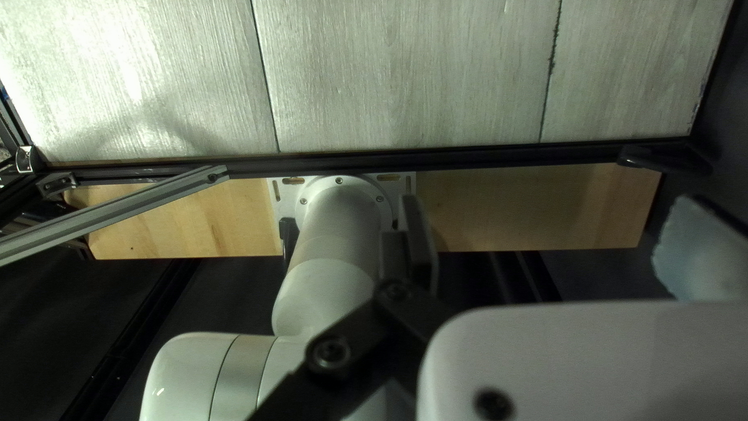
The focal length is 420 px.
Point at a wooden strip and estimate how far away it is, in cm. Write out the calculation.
Pixel: (635, 44)
Edge pixels: (552, 70), (708, 70)
Size in pixels = 708 − 552 = 156 px
Actual size ≈ 15.5 cm
Distance from the camera = focal length × actual size ÷ size in pixels = 420 × 15.5 ÷ 156 = 41.7 cm
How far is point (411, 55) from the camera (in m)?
0.436
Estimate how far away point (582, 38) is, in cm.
41.6
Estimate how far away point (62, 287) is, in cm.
88.0
